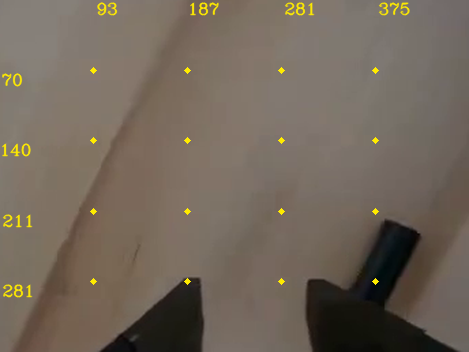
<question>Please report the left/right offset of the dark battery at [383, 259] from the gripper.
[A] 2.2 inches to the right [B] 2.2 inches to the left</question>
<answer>[A]</answer>
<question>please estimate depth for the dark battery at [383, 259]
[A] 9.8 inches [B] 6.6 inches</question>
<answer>[B]</answer>
